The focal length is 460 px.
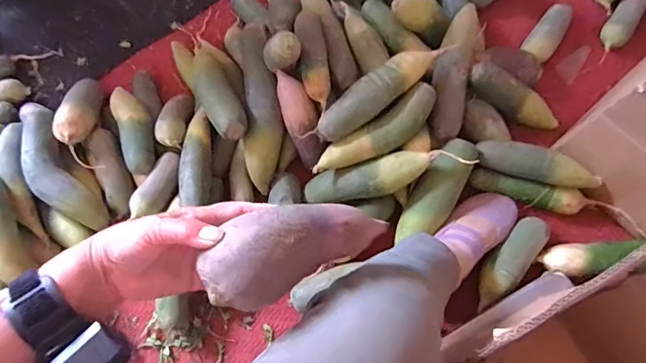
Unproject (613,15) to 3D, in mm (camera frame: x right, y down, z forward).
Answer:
(548, -314, 885)

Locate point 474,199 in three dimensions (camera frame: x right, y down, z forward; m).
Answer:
(0.258, 0.031, 0.787)

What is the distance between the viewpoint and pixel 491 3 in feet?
2.986

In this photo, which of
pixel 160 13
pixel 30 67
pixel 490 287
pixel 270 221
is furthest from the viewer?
pixel 160 13

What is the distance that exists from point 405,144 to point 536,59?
1.059ft

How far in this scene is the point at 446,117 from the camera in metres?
0.734

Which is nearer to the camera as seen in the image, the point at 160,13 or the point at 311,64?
the point at 311,64

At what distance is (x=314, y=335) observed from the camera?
0.322m

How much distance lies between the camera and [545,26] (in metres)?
0.857

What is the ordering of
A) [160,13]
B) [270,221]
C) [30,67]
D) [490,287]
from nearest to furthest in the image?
[270,221], [490,287], [30,67], [160,13]

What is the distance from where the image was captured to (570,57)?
900 millimetres

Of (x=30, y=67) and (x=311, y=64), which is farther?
(x=30, y=67)

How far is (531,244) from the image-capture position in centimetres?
72.6

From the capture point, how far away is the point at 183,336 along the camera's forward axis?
0.710m

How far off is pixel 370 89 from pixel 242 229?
40.9cm

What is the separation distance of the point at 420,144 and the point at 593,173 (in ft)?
0.905

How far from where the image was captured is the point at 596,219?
30.18 inches

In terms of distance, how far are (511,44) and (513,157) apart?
0.303 m

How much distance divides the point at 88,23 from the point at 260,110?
0.487m

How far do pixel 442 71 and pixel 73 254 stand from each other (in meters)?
0.601

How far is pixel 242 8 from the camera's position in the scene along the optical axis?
89.4 cm

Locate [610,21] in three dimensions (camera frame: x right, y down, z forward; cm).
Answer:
(54.4, -30.4, 88.7)

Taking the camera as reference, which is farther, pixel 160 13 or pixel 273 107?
pixel 160 13
